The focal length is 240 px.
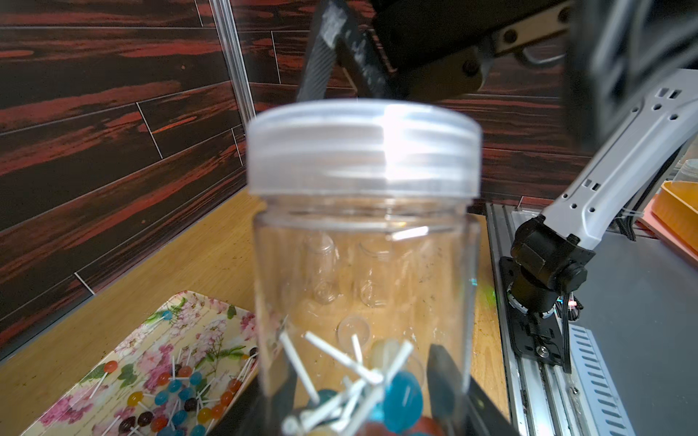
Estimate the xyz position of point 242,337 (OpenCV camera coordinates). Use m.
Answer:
(-0.179, 0.170, 0.380)

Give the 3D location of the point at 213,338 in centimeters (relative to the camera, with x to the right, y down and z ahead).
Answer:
(-22.3, 17.0, 37.7)

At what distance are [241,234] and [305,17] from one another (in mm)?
500

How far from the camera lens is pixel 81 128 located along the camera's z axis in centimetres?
40.6

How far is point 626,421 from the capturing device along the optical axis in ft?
0.984

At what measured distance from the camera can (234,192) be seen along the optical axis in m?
0.749

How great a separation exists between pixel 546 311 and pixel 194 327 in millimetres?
560

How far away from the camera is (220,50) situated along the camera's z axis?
63.2 centimetres

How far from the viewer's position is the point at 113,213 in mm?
467

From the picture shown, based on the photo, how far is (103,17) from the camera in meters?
0.411

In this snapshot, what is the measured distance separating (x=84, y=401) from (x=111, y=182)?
0.337 metres

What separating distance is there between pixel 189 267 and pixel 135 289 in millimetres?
88

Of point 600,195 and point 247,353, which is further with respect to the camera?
point 247,353

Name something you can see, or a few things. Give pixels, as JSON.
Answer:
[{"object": "clear plastic jar", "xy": [362, 272]}]

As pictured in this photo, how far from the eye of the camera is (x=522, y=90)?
1.718ft

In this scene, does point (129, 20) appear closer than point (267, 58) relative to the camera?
Yes

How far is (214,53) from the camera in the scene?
61.4 centimetres

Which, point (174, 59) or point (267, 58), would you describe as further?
point (267, 58)
